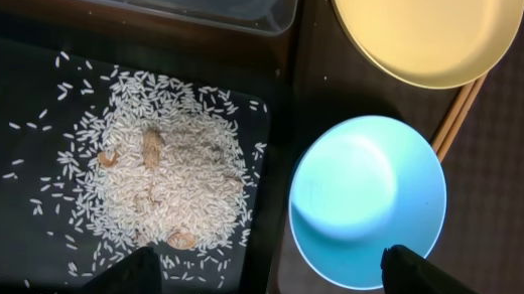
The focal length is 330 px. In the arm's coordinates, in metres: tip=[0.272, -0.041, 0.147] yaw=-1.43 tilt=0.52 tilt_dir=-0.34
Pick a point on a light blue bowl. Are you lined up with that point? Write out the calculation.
Light blue bowl: at (369, 187)
Where the gripper would land: (215, 192)
Offset right in the picture ≈ 0.123 m
Offset up in the picture ≈ 0.002 m
Picture right, in the arm's axes = (cos(yaw), sin(yaw)) = (cos(-1.43), sin(-1.43)) = (0.140, -0.990)
Picture up, in the arm's axes = (-sin(yaw), cos(yaw)) = (0.990, 0.140)
Move = offset right × picture right + offset up × picture up = 0.123 × (0.140, -0.990) + 0.002 × (0.990, 0.140) = (0.019, -0.121) m
Target = tip + move = (0.272, -0.041) + (0.019, -0.121) = (0.291, -0.162) m
Length of the move = √(0.019² + (-0.121)²) = 0.122 m
Lined up (within 0.02 m)? 0.122 ≥ 0.02, so no
